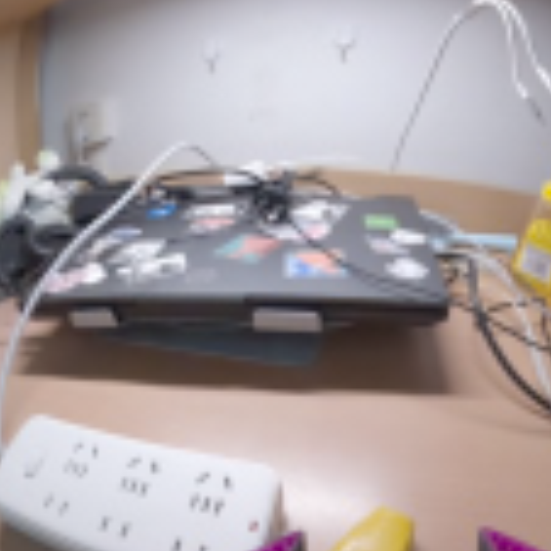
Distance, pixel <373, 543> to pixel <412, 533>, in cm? Approximately 2.2 cm
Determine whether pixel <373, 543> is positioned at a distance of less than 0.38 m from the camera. Yes
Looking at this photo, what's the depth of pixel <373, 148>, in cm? Approximately 66.6 cm
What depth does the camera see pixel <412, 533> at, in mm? Approximately 161 mm
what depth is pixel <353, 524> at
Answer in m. Approximately 0.187 m
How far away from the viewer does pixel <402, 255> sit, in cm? Approximately 32.4 cm
